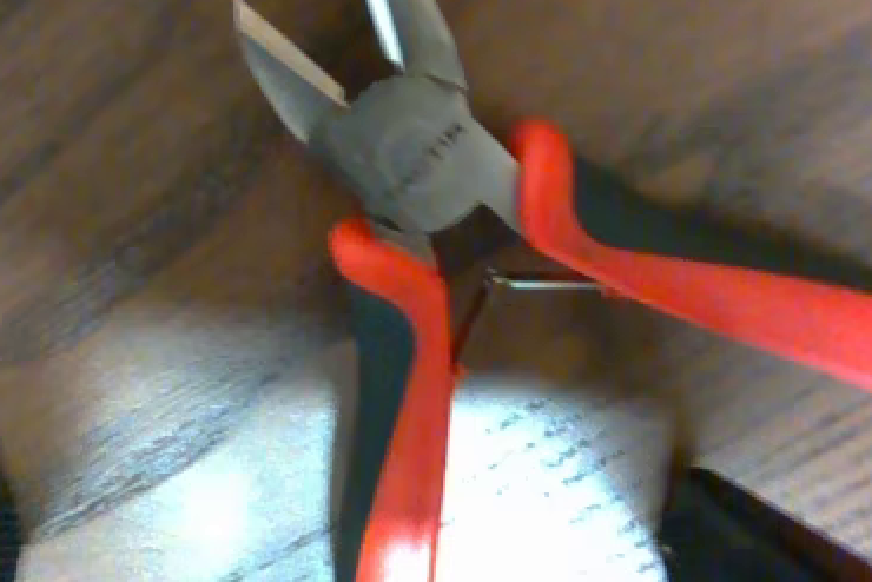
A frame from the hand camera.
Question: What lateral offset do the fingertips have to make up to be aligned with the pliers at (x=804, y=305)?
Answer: My estimate is 4.6 cm to the right.

